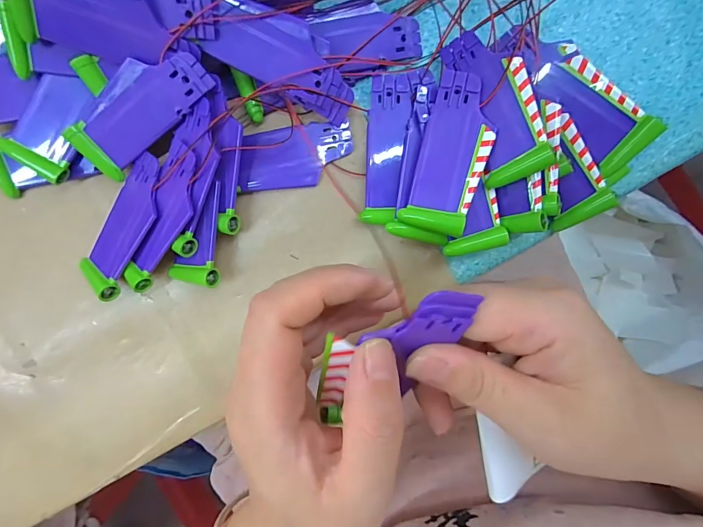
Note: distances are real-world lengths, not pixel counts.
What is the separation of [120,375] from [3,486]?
119 millimetres

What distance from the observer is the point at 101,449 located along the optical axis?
26.8 centimetres

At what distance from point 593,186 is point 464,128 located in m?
0.083

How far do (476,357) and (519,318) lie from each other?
0.022m

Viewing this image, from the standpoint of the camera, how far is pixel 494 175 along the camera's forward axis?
21.8 centimetres

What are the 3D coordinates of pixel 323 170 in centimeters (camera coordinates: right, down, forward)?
(-1.8, -6.0, 24.3)

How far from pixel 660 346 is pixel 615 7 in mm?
544

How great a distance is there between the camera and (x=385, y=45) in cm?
22.5

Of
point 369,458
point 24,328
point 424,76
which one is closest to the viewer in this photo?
point 369,458

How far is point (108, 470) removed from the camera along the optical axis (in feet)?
0.883

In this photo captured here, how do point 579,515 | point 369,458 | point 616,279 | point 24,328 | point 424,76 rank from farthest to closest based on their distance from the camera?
point 616,279
point 24,328
point 424,76
point 579,515
point 369,458

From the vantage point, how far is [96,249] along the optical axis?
246 millimetres

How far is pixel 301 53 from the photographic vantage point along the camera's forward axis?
0.212m

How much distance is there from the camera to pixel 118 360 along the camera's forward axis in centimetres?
26.0

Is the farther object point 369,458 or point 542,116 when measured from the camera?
point 542,116

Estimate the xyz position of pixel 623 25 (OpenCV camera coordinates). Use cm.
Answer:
(16.5, -14.4, 22.6)

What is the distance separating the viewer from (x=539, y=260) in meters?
0.370

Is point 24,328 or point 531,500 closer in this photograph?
point 531,500

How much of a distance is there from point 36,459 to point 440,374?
29.7 centimetres

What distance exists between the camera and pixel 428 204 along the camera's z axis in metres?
0.218

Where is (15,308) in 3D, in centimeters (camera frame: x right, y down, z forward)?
(-22.8, 3.0, 26.3)

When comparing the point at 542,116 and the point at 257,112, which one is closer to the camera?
the point at 542,116

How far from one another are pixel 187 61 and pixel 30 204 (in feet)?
0.483
